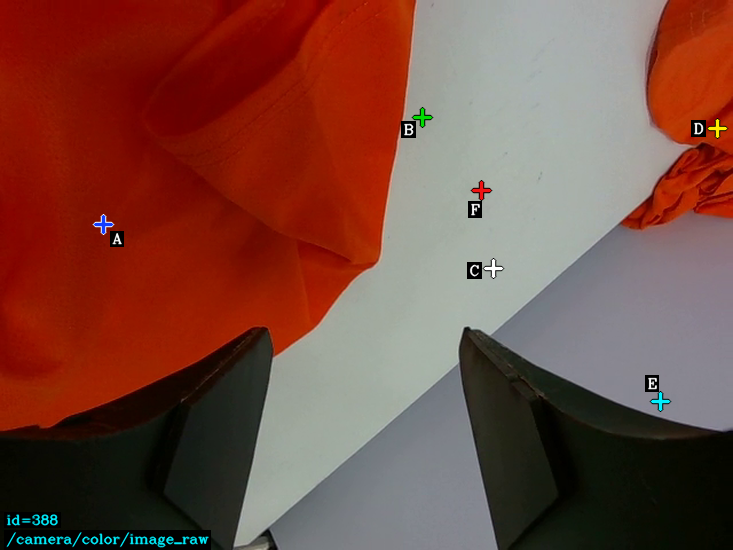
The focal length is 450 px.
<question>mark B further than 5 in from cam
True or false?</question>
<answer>True</answer>
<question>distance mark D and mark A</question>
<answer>approx 17.9 in</answer>
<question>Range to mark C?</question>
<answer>Roughly 14.6 in from the viewpoint.</answer>
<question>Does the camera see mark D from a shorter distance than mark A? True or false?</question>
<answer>False</answer>
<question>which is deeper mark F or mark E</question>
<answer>Mark E is further.</answer>
